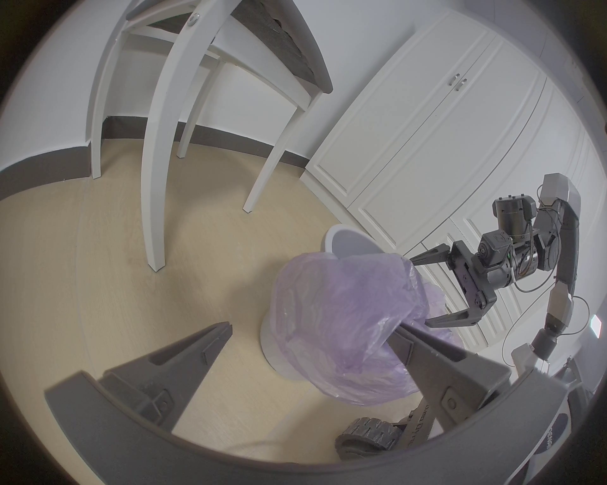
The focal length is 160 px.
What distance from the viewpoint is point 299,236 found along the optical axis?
614 mm

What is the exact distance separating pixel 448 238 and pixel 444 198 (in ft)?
0.621

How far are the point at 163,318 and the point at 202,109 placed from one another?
2.643ft

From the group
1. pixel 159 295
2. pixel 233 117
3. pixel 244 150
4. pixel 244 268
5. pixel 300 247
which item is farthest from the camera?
pixel 244 150

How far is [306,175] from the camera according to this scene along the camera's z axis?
1.040 m

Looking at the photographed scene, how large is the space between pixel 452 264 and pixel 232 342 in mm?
396

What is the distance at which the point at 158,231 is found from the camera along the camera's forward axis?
0.659ft

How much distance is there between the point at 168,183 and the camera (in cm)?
39.3

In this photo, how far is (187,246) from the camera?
0.326 meters

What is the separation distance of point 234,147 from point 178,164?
1.342 ft

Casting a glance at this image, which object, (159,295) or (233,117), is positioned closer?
(159,295)

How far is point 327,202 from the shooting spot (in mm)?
988

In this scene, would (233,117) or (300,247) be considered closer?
(300,247)

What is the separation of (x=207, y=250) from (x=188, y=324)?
0.175 meters

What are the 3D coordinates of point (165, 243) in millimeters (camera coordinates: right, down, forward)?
(-302, 1, 294)

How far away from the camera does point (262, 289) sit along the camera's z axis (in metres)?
0.375

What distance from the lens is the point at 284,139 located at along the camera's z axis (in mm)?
387

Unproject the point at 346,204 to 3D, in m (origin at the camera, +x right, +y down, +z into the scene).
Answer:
(0.245, -0.225, 0.909)

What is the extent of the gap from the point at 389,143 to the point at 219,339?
38.45 inches

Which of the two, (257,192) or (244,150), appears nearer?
(257,192)

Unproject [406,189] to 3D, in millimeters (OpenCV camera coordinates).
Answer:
(509, -267, 709)

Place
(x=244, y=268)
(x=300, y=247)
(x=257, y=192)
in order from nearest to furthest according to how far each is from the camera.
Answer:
1. (x=244, y=268)
2. (x=257, y=192)
3. (x=300, y=247)

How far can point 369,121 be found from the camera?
0.728 meters
